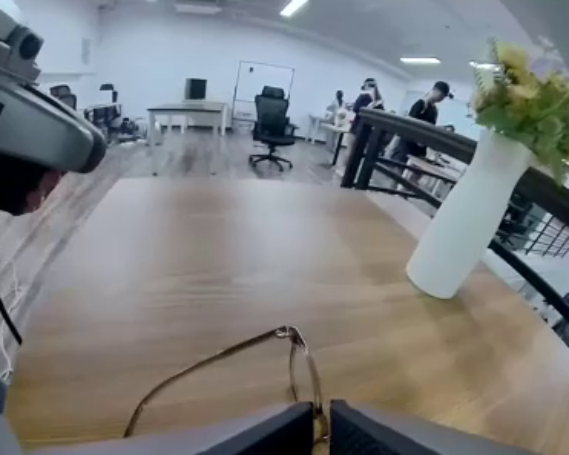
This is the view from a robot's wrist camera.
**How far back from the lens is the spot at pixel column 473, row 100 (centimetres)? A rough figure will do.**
23 centimetres

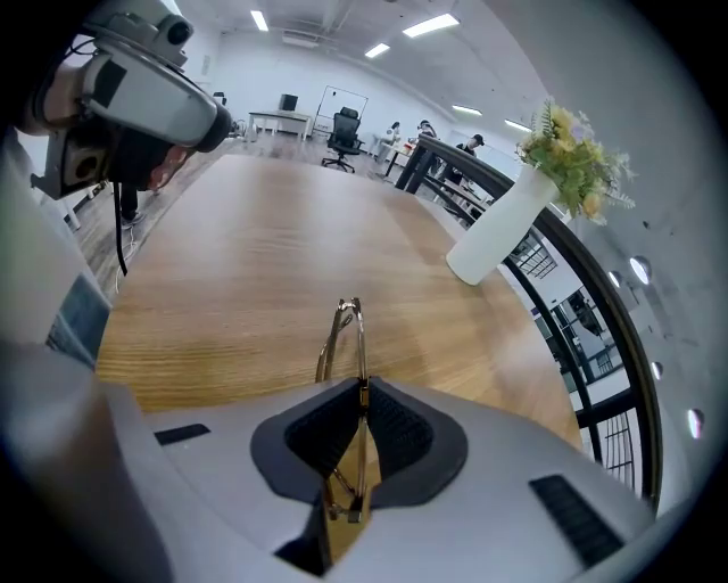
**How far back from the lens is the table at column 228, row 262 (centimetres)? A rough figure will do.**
15 centimetres

